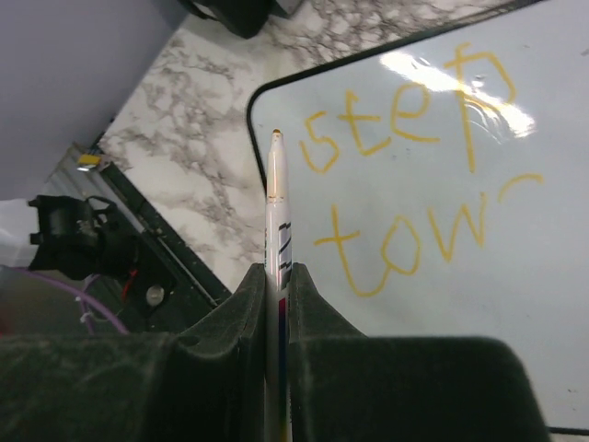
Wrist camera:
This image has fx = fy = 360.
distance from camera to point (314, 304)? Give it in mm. Looks like 100 mm.
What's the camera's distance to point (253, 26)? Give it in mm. Maybe 532 mm.
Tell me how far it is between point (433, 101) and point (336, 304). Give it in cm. About 17.1 cm, straight-line.
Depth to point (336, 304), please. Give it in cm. Estimated at 30.1 cm.
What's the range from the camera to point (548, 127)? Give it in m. About 0.216 m from the camera.
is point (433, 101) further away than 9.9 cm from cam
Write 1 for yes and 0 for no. 1
